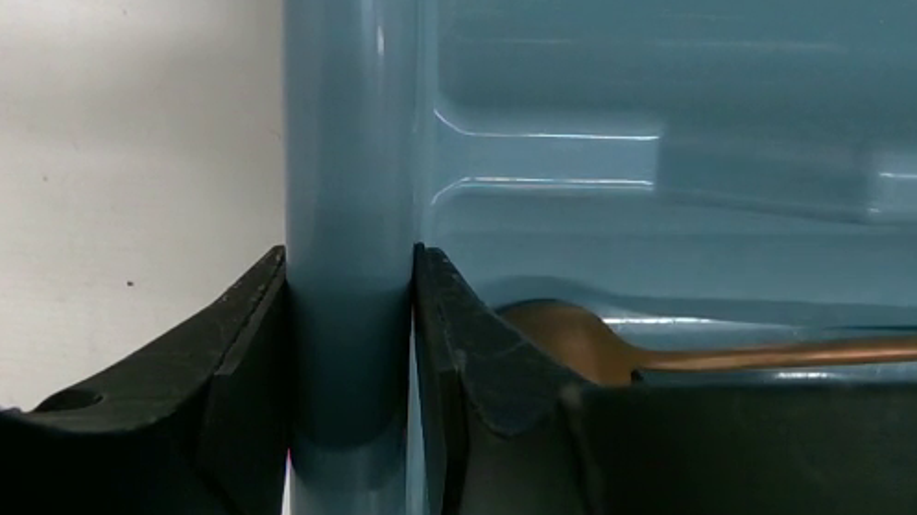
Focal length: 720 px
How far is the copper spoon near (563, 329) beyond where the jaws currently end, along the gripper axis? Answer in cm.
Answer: 1.2
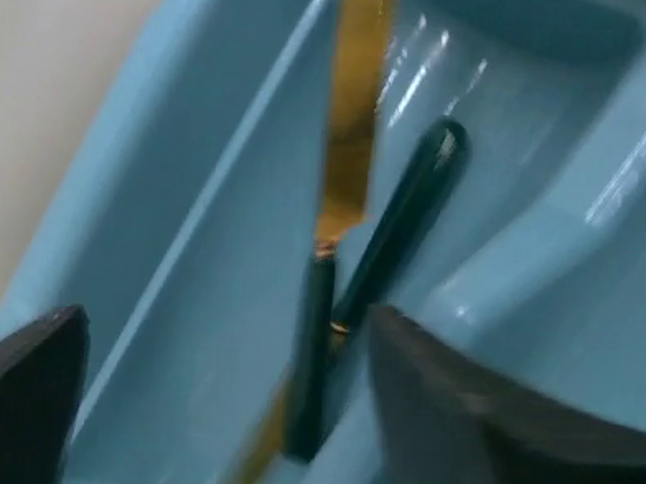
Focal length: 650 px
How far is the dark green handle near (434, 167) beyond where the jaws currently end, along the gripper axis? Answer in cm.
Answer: 7.2
